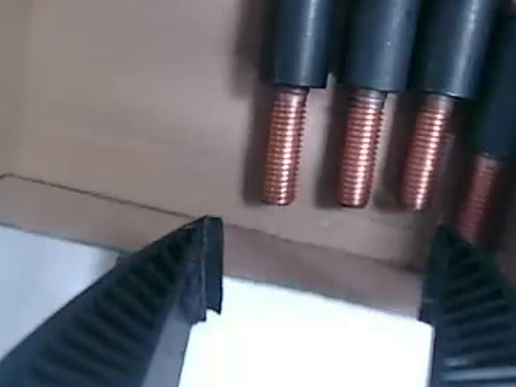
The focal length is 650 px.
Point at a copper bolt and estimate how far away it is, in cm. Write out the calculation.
Pixel: (435, 115)
Endpoints: (410, 209), (440, 96)
Size in pixels = sqrt((440 - 410)**2 + (209 - 96)**2) = 117 px
True size ~ 3.2 cm
Distance = focal length * true size / size in pixels = 650 * 3.2 / 117 = 17.8 cm
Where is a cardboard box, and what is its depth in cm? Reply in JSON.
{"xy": [84, 93], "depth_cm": 18.7}
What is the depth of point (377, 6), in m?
0.166
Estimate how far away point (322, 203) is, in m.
0.189
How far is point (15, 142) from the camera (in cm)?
18.8
